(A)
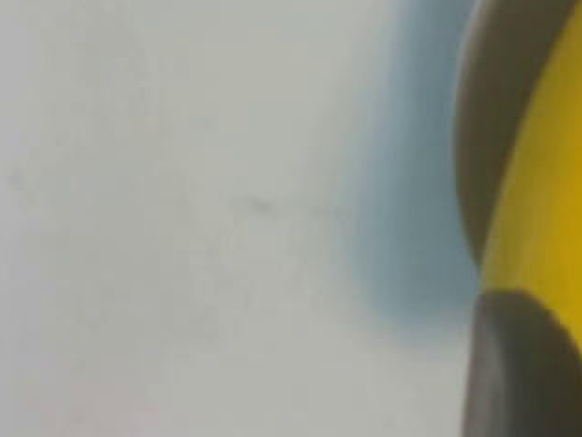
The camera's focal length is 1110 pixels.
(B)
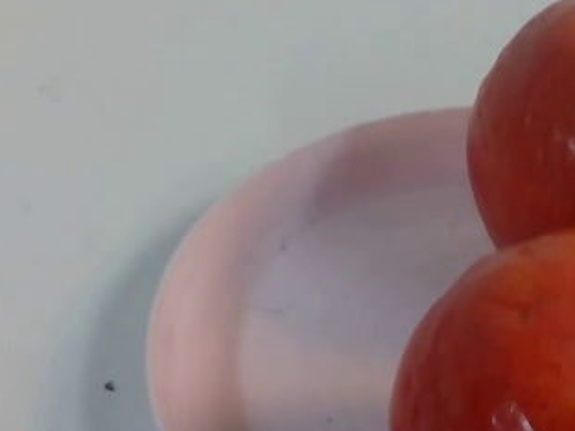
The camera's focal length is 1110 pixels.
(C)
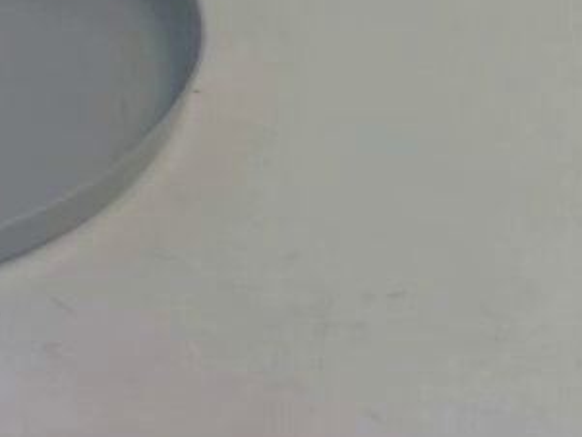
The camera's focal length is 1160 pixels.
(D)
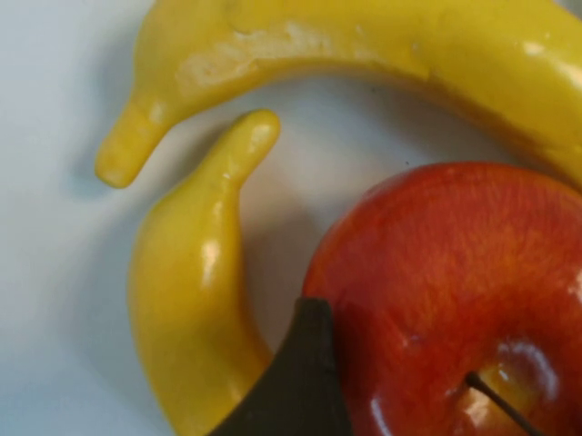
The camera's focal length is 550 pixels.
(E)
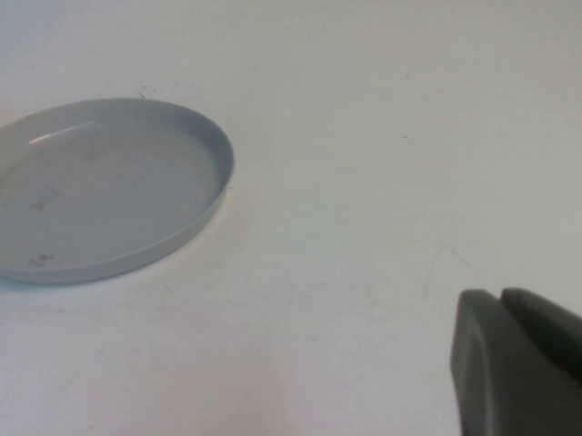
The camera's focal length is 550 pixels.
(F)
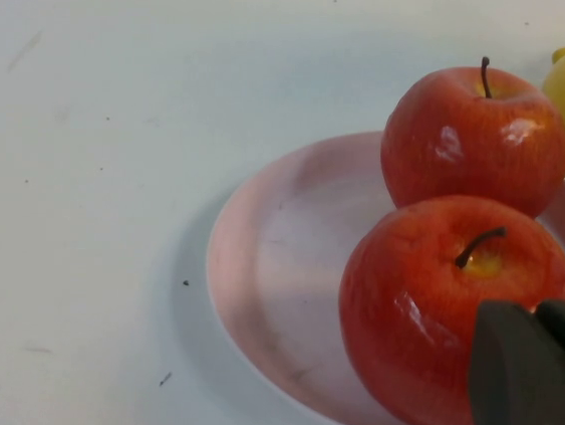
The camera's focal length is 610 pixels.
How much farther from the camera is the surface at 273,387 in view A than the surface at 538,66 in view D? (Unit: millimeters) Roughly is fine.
188 mm
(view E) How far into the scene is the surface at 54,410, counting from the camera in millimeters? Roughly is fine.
252 mm
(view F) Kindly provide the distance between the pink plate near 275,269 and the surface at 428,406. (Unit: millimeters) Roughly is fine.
110 mm
